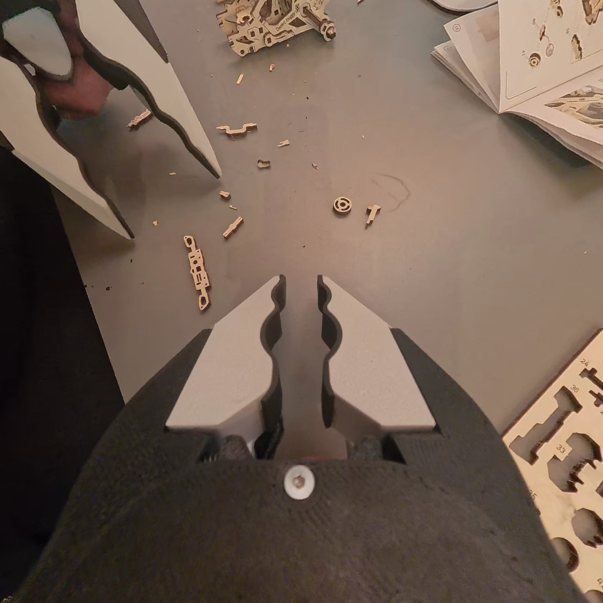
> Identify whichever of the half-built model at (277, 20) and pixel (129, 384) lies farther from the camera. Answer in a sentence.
Given the half-built model at (277, 20) and pixel (129, 384), the farther one from the lens is the half-built model at (277, 20).
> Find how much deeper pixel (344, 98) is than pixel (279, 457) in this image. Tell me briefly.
The range offset of pixel (344, 98) beyond pixel (279, 457) is 0.085 meters.
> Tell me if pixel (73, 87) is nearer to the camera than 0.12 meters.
no
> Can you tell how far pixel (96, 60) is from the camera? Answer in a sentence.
From where the picture was taken, pixel (96, 60) is about 0.145 meters away.
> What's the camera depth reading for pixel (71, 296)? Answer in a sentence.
Seen from the camera, pixel (71, 296) lies at a depth of 0.178 meters.
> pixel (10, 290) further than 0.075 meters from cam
yes
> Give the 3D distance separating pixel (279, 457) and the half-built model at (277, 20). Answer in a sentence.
The actual distance between pixel (279, 457) and the half-built model at (277, 20) is close to 0.350 meters.
